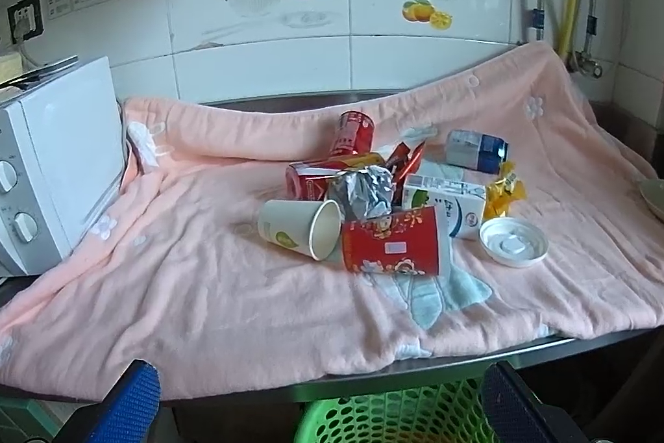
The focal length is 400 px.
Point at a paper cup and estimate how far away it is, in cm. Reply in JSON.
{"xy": [302, 227], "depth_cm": 45.0}
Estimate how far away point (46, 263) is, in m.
0.449
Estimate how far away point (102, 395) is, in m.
0.318
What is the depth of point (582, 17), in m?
0.597
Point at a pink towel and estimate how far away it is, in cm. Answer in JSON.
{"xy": [201, 287], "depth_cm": 44.5}
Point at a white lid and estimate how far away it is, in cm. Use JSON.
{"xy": [513, 241], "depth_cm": 48.7}
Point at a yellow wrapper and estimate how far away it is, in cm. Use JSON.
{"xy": [504, 189], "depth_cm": 51.4}
